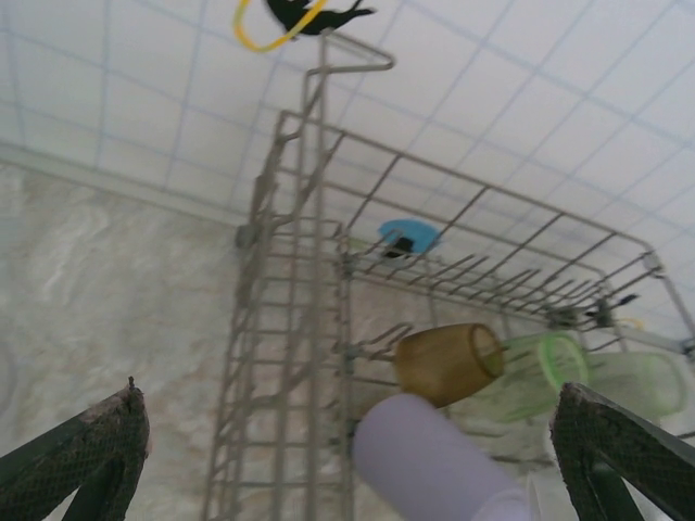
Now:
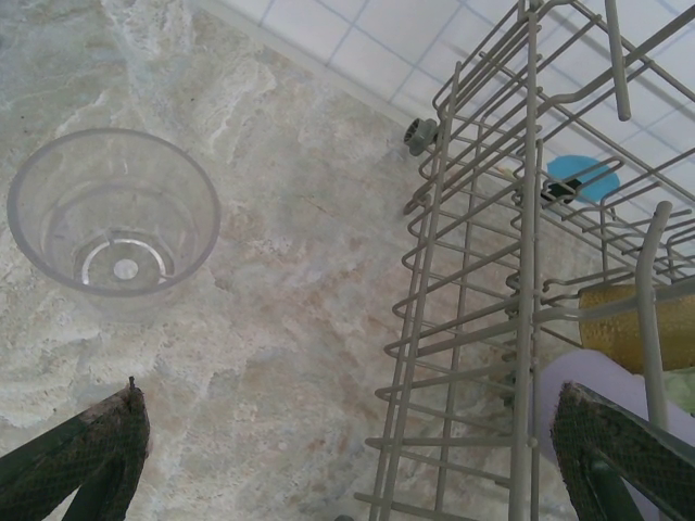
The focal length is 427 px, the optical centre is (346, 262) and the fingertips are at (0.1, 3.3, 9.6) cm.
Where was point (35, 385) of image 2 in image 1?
out of view
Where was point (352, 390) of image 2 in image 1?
[201, 481]
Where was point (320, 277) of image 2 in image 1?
[163, 385]
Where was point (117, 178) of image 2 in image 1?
out of view
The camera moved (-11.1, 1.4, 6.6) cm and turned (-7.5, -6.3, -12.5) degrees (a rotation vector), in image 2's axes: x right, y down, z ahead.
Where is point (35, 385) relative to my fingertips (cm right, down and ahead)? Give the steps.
Same point in image 1: out of view, so can't triangulate
Depth ≈ 22.3 cm
Right of the camera ≈ -16.5 cm
Down from the camera ≈ 6.5 cm
Offset = (right, down, depth) - fingertips = (-16.5, 6.5, 22.3) - (0.1, 3.3, 9.6) = (-16.6, 3.2, 12.7) cm
Between the fingers? no
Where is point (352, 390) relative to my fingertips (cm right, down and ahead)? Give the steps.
Same point in image 1: (201, 481)
Lens distortion: small
With the camera's turn undone = (201, 481) rotated by (7.5, 6.3, 12.5) degrees = (223, 381)
Parallax in x = 223 - 352 = -129 px
Pixels from centre = 223 - 346 = -123 px
Depth = (focal length * move right - pixels from centre * move ahead) / parallax = (427 * (-11.1) - (-123) * 6.6) / (-129) = (-4739.7 - (-811.8)) / (-129) = -3927.9 / (-129) = 30.4 cm
Right of the camera = (x - centre x) * depth / focal length = (352 - 346) * 30.4 / 427 = 0.4 cm
Down from the camera = (y - centre y) * depth / focal length = (390 - 262) * 30.4 / 427 = 9.1 cm
Offset = (right, down, depth) - fingertips = (0.4, 9.1, 30.4) - (0.1, 3.3, 9.6) = (0.3, 5.8, 20.8) cm
Between the fingers? no
